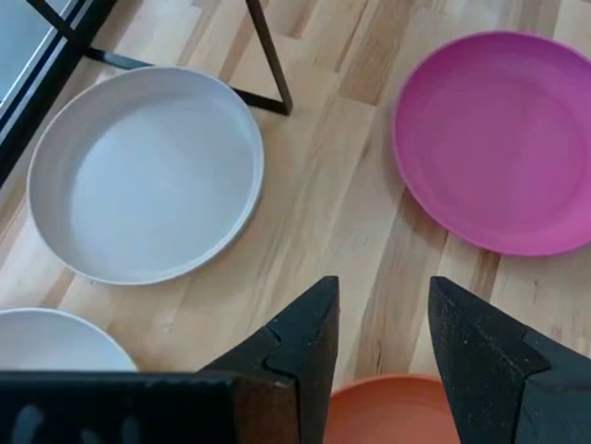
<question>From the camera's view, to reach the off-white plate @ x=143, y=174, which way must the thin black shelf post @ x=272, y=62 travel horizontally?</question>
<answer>left</answer>
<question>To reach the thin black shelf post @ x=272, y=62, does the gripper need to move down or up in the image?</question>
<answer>up</answer>
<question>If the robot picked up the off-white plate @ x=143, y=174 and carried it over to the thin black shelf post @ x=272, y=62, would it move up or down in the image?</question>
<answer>up</answer>
